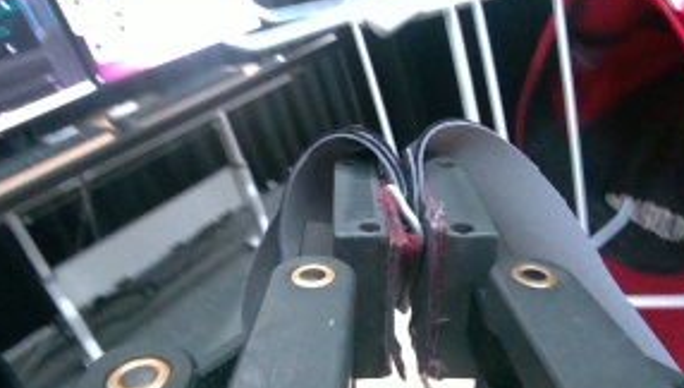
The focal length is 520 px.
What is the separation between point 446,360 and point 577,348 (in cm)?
3.1

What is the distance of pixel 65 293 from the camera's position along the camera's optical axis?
1649 mm

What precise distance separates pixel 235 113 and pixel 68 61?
102.4 centimetres

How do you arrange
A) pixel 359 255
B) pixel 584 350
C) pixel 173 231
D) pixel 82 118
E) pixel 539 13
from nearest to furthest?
pixel 584 350 → pixel 359 255 → pixel 539 13 → pixel 82 118 → pixel 173 231

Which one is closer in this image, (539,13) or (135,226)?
(539,13)

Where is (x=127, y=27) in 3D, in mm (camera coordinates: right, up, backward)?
(-675, 526, -1623)

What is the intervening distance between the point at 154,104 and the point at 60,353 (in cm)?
102.7

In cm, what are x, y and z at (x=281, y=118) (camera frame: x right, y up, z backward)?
(-31.6, 39.4, -270.2)

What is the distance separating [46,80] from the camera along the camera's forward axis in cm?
149.2

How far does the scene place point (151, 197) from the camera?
2207 mm

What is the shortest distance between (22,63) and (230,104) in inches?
24.98

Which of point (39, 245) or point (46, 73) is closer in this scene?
point (46, 73)

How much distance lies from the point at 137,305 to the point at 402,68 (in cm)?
137.9

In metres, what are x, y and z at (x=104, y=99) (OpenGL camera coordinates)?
(-0.799, 0.319, -1.737)

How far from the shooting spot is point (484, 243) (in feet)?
0.268

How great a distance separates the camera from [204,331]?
179.3cm

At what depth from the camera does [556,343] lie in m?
0.062

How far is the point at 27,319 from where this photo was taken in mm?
1986

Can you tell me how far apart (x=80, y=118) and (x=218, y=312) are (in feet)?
2.654

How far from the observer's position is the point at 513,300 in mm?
70

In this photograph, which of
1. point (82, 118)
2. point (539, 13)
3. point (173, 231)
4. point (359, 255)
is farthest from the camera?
point (173, 231)

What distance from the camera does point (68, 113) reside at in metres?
1.644

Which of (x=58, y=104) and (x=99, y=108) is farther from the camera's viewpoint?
(x=99, y=108)
